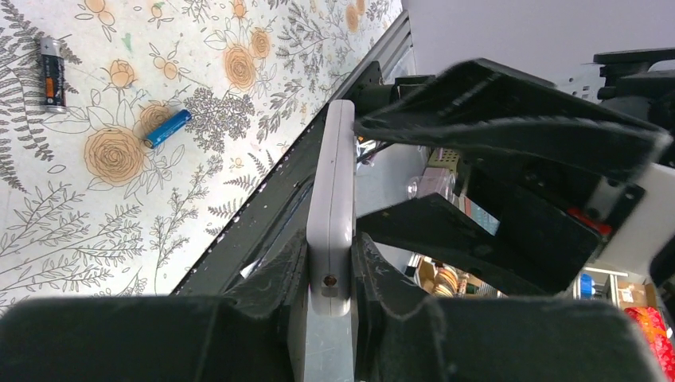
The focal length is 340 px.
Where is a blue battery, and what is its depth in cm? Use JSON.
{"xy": [179, 119], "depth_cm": 26.9}
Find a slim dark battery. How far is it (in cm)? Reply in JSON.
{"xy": [50, 45], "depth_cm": 19.5}
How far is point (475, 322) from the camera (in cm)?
3.2
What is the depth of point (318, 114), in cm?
46.0
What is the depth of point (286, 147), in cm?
40.5
